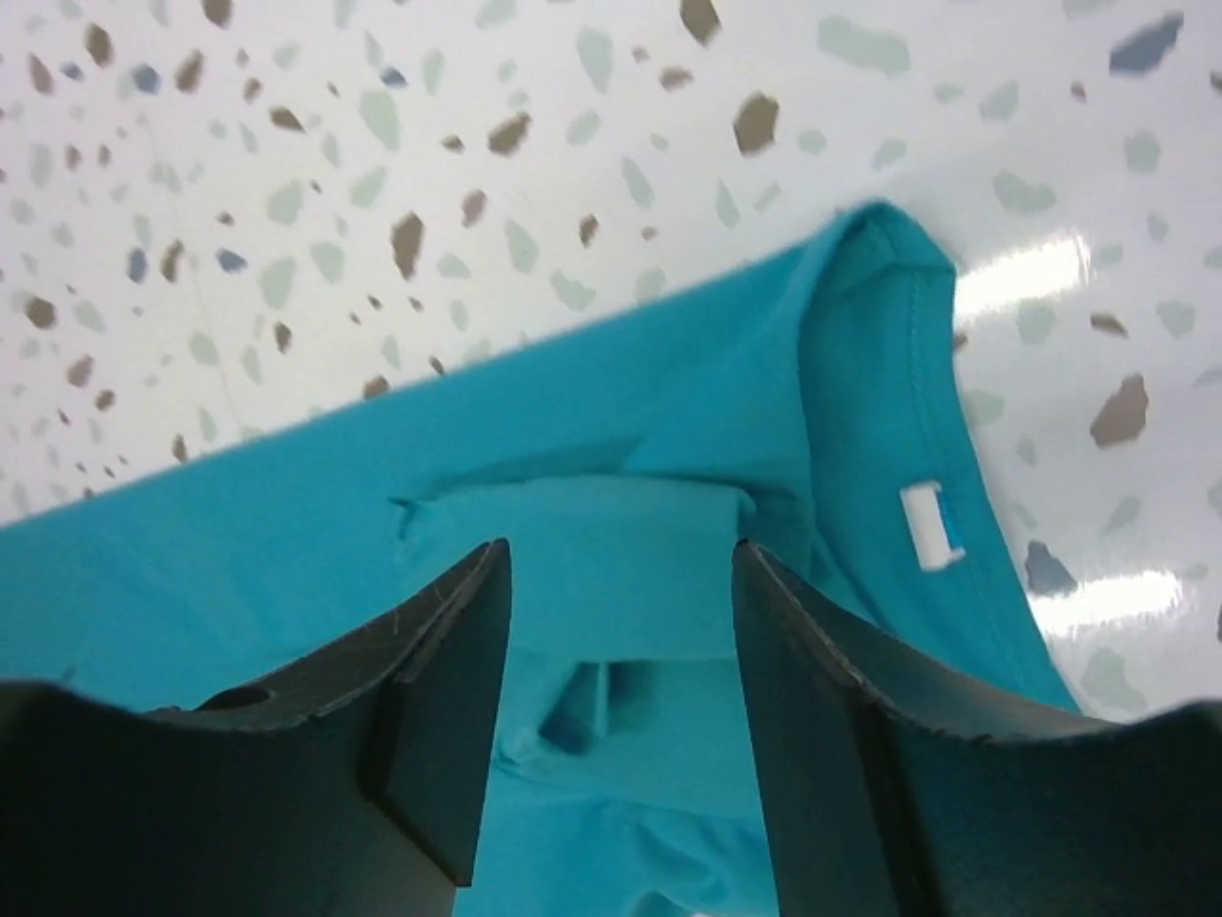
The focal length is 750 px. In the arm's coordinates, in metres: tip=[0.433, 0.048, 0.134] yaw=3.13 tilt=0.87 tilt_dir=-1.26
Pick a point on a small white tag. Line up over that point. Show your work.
Small white tag: pixel (936, 539)
Spot straight below the gripper: (724, 510)
Offset right in the image ≈ 0.062 m
Offset up in the image ≈ -0.009 m
Image right, in the arm's axes = (cos(yaw), sin(yaw)) = (cos(3.13), sin(3.13)) = (-1.000, 0.012)
Image up, in the arm's axes = (-sin(yaw), cos(yaw)) = (-0.012, -1.000)
Move = offset right × image right + offset up × image up = 0.062 × (-1.000, 0.012) + (-0.009) × (-0.012, -1.000) = (-0.062, 0.010) m
New position = tip + move = (0.433, 0.048) + (-0.062, 0.010) = (0.371, 0.058) m
Length of the move = √((-0.062)² + 0.010²) = 0.063 m
Lined up already (within 0.02 m)? 0.063 ≥ 0.02, so no
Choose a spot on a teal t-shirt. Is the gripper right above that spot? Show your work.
Teal t-shirt: pixel (766, 405)
Spot straight below the gripper: (724, 510)
Offset right in the image ≈ 0.014 m
Offset up in the image ≈ 0.032 m
Image right, in the arm's axes = (cos(yaw), sin(yaw)) = (cos(3.13), sin(3.13)) = (-1.000, 0.012)
Image up, in the arm's axes = (-sin(yaw), cos(yaw)) = (-0.012, -1.000)
Move = offset right × image right + offset up × image up = 0.014 × (-1.000, 0.012) + 0.032 × (-0.012, -1.000) = (-0.014, -0.032) m
New position = tip + move = (0.433, 0.048) + (-0.014, -0.032) = (0.419, 0.016) m
Length of the move = √((-0.014)² + (-0.032)²) = 0.035 m
Lined up (within 0.02 m)? 0.035 ≥ 0.02, so no
